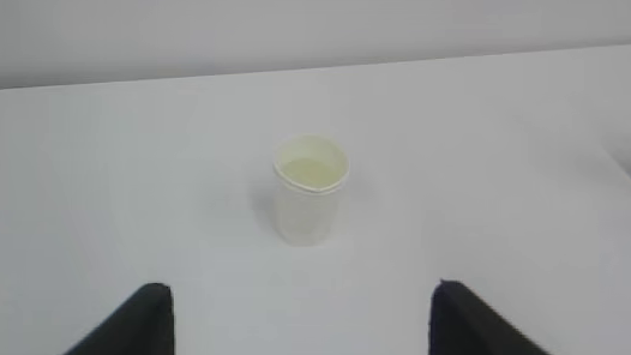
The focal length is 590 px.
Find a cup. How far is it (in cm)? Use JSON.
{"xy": [311, 167], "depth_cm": 55.0}
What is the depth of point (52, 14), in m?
0.685
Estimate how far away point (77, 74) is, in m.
0.750
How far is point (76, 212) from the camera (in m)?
0.558
